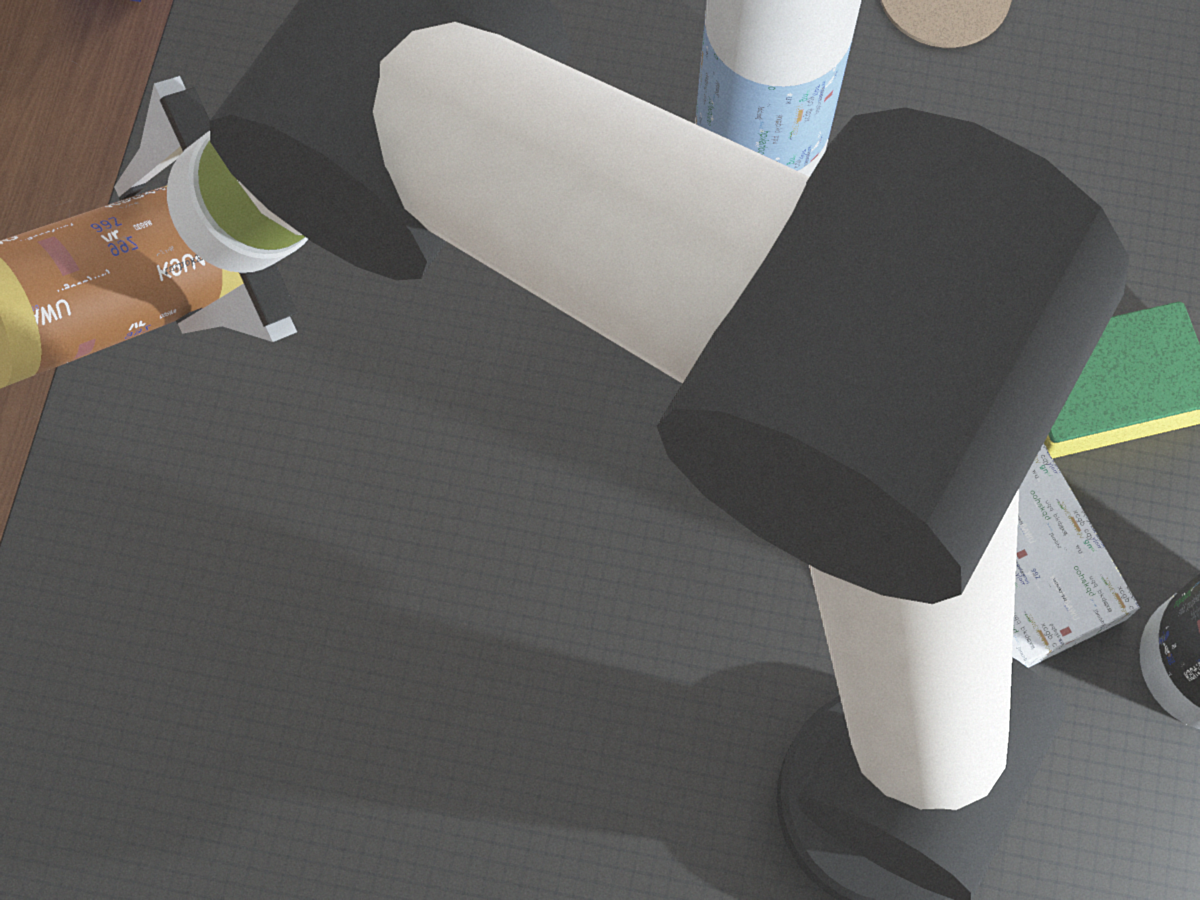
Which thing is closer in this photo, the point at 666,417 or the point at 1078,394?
the point at 666,417

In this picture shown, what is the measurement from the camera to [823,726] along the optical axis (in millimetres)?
1050

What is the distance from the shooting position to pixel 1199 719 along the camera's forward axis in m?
1.066

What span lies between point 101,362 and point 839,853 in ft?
1.827

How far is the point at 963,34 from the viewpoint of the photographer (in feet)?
4.050

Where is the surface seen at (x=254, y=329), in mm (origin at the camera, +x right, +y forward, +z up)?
(-160, 833, 56)

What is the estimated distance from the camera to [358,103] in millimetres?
647

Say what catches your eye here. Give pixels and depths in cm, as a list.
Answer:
- bottle (97,284): 83.7 cm

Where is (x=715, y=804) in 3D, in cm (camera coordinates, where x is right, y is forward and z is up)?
(6.9, 107.0, -21.0)

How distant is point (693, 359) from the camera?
1.785ft

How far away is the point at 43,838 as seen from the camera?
41.94 inches

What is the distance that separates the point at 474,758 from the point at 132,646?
0.222 m

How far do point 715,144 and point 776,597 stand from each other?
579 millimetres

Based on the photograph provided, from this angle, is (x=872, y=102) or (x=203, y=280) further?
(x=872, y=102)

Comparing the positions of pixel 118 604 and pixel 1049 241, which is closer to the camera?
pixel 1049 241

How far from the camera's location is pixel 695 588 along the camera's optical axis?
1.113 meters

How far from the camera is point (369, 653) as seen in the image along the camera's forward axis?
1.100 m

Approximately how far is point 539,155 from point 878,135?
4.92 inches
